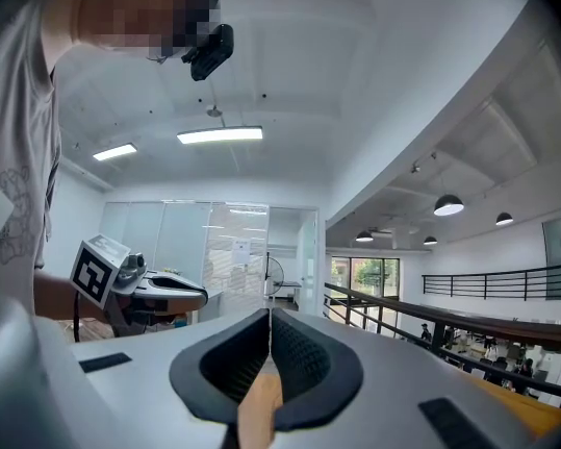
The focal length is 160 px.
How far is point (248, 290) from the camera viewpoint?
2503mm

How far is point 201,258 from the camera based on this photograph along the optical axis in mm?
2585

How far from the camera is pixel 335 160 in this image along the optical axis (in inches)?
102.93

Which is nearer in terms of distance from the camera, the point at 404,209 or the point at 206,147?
the point at 206,147

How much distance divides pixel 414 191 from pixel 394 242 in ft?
5.548

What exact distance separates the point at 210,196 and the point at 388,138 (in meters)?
2.911

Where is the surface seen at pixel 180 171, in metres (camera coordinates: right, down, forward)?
(-2.187, -1.203, 3.040)

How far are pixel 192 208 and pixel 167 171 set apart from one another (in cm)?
126.8

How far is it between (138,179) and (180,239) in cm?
210.6

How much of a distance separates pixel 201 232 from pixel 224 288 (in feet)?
3.597

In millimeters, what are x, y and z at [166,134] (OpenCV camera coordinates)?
(-2279, -1851, 2525)

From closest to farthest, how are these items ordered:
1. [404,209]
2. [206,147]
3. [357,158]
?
1. [357,158]
2. [206,147]
3. [404,209]

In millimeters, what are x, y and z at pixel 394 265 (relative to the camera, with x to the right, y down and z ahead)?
(5249, 1780, 6190)

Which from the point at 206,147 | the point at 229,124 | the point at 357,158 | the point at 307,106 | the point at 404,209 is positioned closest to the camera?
the point at 357,158

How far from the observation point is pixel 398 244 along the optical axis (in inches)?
173.44

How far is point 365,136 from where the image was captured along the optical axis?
62.63 inches

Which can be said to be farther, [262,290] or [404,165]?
[262,290]

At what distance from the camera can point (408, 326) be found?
4.827 m

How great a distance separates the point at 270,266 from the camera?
11.273 feet

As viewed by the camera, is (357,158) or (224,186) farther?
(224,186)

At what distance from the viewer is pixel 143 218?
8.970 ft

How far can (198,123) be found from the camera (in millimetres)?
2353

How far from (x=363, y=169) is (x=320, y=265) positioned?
1.651m
